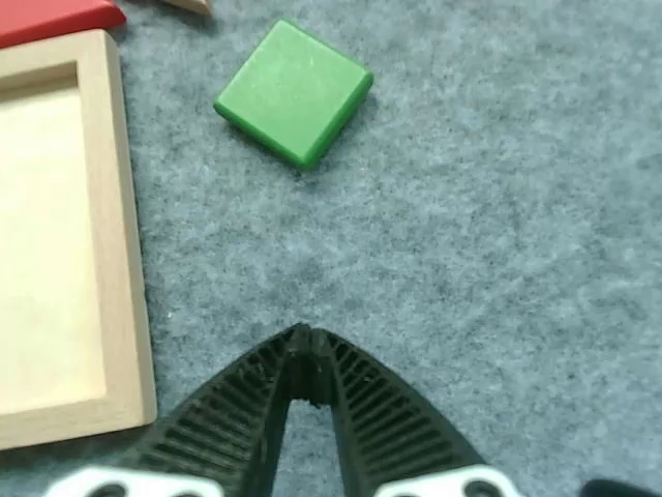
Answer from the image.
(1) How far is pixel (453,466) from me, looking through this camera?
Solution: 80 millimeters
(2) What distance is the green square seen at (292,92) from the camera at?
Solution: 139 millimeters
(3) Kindly provide the distance between pixel (447,311) and pixel (431,385).
Solution: 22 millimeters
(4) How far does pixel (218,115) lie from the point of view of this shot?
Solution: 151 millimeters
(5) If I'm looking through this camera, how far away is pixel (271,126)?
Solution: 138 millimeters
(6) Checking: how far is pixel (447,311) from my camera right now?
Solution: 136 millimeters
